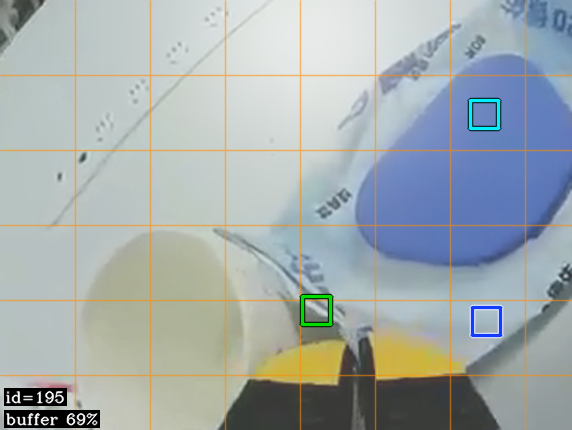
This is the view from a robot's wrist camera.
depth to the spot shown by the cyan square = 0.154 metres
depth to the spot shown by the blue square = 0.131 metres
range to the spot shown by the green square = 0.128 metres
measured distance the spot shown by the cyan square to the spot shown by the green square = 0.110 metres
